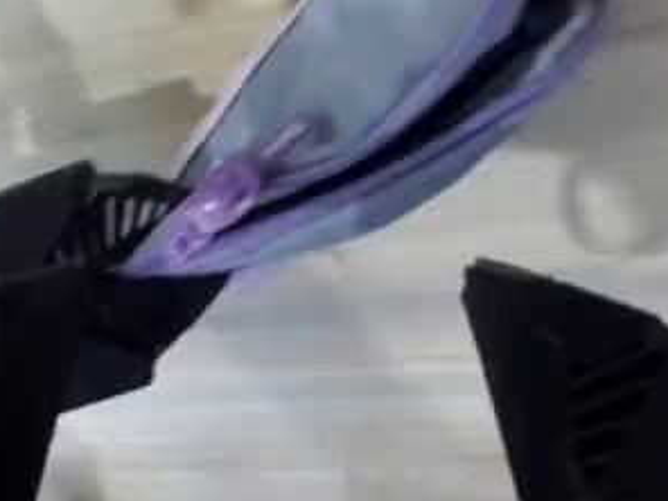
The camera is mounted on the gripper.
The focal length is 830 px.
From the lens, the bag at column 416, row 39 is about 25 cm away.
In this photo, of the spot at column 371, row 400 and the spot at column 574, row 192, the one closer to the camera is the spot at column 574, row 192.
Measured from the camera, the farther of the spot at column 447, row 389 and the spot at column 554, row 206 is the spot at column 447, row 389.
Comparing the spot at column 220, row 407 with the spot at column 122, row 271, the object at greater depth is the spot at column 220, row 407.
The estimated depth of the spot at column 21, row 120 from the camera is 40 cm.
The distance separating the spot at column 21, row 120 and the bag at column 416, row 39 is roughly 23 cm.
